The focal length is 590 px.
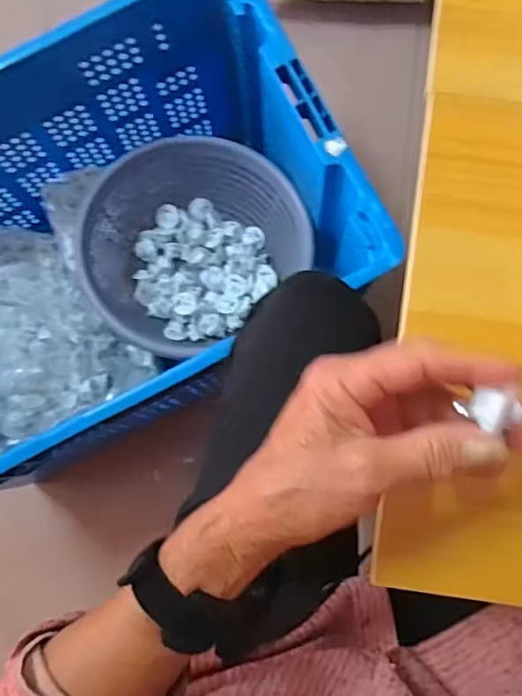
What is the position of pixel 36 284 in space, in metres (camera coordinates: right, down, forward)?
(-0.297, -0.079, 0.806)

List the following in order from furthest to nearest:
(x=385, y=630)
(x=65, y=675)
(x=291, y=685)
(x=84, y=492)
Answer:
(x=84, y=492)
(x=385, y=630)
(x=291, y=685)
(x=65, y=675)

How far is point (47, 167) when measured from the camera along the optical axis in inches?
33.34

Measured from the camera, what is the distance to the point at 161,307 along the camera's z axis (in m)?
0.81

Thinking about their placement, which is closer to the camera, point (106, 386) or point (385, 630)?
point (385, 630)

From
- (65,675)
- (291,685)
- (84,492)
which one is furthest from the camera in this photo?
(84,492)

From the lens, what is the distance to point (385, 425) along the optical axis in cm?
29.5

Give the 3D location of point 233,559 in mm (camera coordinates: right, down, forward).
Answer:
(-13, 102, 274)

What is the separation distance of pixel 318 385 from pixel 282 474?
43 mm

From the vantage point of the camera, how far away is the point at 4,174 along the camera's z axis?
811 millimetres

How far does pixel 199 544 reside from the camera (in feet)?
0.91

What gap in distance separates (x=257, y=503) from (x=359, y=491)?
46 millimetres

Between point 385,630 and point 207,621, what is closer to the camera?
point 207,621

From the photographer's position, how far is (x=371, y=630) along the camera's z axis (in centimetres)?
43.5

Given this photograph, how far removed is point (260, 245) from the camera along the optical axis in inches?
34.05

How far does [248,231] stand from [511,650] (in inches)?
25.04

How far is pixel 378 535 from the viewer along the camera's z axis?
33.1cm

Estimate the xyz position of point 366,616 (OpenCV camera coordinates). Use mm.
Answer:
(83, 211, 441)

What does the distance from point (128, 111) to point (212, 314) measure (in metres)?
0.28

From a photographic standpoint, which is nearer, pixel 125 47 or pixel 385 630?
pixel 385 630

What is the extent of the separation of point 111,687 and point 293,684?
120 mm

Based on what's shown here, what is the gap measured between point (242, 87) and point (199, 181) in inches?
5.31

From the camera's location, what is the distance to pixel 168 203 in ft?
2.84
